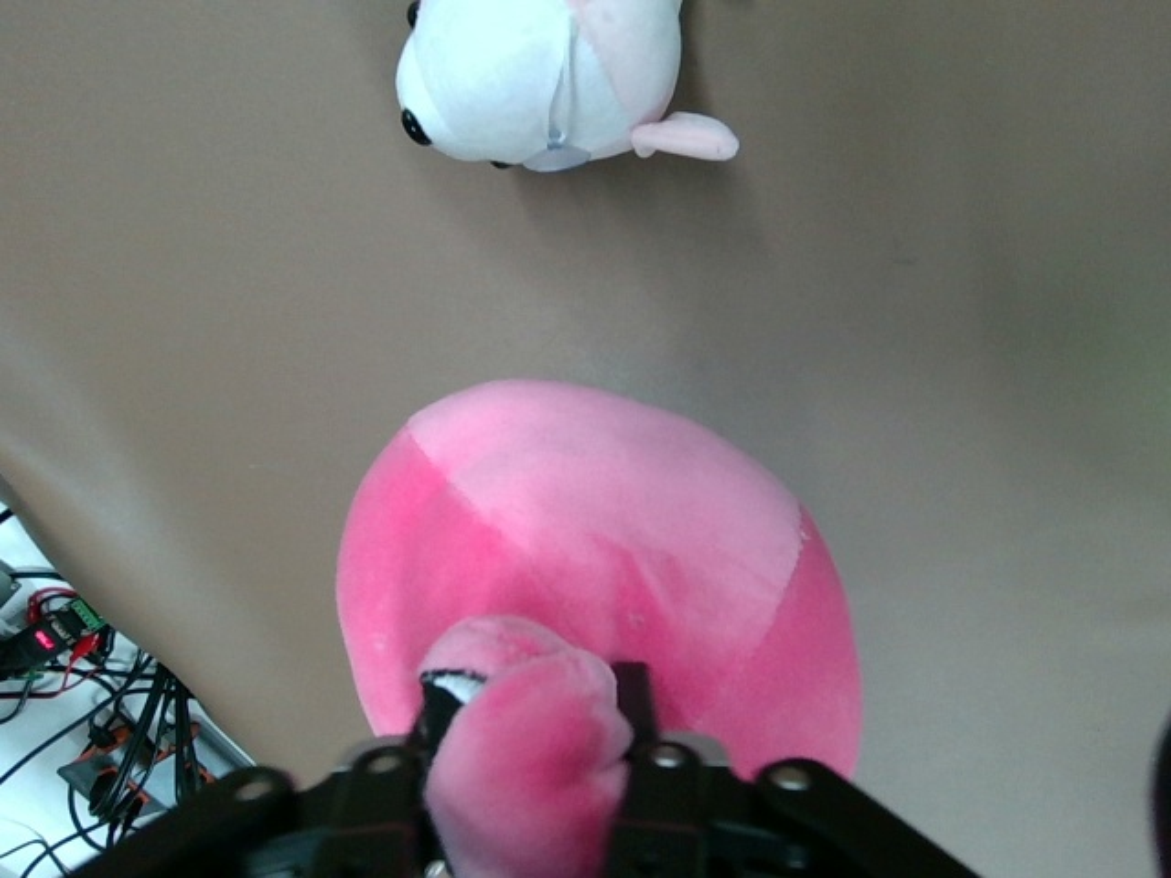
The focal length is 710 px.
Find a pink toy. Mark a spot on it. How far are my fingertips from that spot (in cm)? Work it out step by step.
Where the fingertips would meet: pixel (543, 699), depth ~ 16.4 cm
Pink toy: pixel (546, 531), depth ~ 17.0 cm
Forward = object depth - fingertip depth = 17.0 - 16.4 = 0.6 cm
Right of the fingertips ~ 0.0 cm
Down from the fingertips ~ -3.8 cm
Straight-line distance = sqrt(forward**2 + right**2 + down**2) = sqrt(0.6**2 + 0.0**2 + (-3.8)**2) = 3.8 cm
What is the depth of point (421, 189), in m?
0.421
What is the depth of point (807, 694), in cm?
17.6
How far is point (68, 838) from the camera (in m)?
0.695
